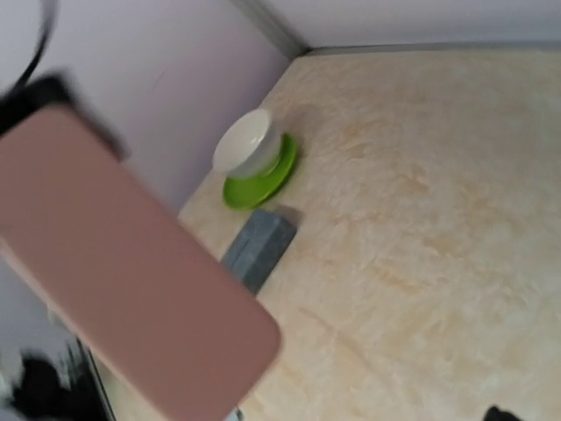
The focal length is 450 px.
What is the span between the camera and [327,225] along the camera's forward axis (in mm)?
549

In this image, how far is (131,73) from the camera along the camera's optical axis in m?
0.773

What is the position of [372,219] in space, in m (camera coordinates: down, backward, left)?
(0.010, -0.506, -0.110)

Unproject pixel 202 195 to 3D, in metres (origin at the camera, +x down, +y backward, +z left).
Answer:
(-0.029, -0.815, 0.134)

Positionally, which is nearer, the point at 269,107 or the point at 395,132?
the point at 395,132

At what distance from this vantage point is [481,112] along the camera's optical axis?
0.480m

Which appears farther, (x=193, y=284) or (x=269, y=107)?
(x=269, y=107)

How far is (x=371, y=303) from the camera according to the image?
440 millimetres

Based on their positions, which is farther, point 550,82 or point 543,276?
point 550,82

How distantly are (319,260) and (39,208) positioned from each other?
1.249 feet

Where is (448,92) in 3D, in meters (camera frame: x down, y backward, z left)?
(-0.150, -0.535, -0.218)

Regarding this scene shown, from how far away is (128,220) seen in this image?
0.194 metres

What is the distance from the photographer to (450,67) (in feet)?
1.825

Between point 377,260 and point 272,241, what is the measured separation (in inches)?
5.73

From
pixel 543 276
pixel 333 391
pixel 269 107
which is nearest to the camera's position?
pixel 543 276

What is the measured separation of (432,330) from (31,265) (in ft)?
1.080

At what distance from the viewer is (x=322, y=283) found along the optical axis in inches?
19.65

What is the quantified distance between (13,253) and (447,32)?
0.626 meters

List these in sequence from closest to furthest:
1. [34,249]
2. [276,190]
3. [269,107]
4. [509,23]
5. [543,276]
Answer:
1. [34,249]
2. [543,276]
3. [509,23]
4. [276,190]
5. [269,107]

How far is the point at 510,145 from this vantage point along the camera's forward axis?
1.409 feet

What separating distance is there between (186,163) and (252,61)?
254mm

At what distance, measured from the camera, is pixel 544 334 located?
312 millimetres

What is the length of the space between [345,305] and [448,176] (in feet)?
0.581
